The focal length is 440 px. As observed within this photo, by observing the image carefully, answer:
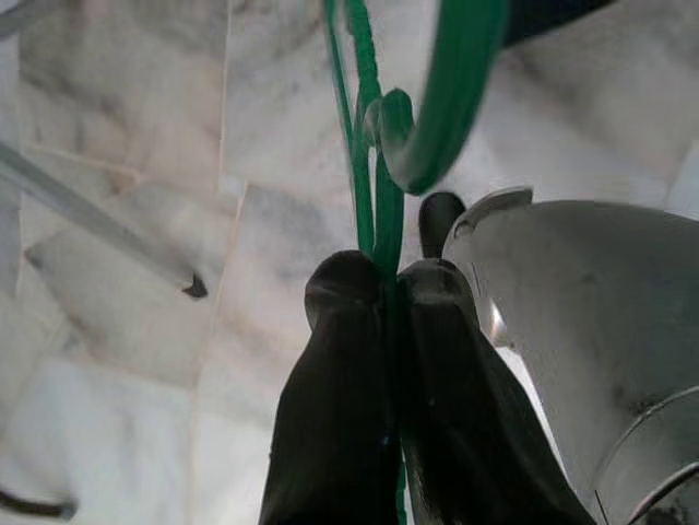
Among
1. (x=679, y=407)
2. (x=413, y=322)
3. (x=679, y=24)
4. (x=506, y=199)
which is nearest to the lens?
(x=413, y=322)

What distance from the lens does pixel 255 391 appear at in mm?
665

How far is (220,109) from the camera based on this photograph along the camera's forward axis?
611 mm

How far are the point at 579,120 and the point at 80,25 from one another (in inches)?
27.24

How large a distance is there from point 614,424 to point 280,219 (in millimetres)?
544

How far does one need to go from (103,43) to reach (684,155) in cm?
79.3

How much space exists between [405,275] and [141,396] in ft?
2.354

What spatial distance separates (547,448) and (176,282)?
0.654m

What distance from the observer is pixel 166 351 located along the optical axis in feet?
2.209

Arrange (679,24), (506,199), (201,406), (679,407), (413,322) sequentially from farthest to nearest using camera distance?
(201,406), (679,24), (506,199), (679,407), (413,322)

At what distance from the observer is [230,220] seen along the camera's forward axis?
2.071 ft

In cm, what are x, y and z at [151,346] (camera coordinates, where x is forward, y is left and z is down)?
(67.5, 30.4, 12.3)

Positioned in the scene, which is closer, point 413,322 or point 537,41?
point 413,322

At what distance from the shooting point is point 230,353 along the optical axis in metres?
0.661

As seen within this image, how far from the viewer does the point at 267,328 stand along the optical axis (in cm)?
64.9

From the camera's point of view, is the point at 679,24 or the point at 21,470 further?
the point at 21,470

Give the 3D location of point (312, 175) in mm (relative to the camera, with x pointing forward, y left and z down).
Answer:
(608, 51, -123)

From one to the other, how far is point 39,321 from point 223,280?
0.316 m

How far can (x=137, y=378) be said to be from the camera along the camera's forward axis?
0.688 meters

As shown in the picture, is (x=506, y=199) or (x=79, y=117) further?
(x=79, y=117)

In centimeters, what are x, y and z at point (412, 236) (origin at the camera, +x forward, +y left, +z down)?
(60.8, -8.5, -3.9)

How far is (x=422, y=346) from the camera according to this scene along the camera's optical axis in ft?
0.226

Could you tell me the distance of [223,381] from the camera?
0.669 m
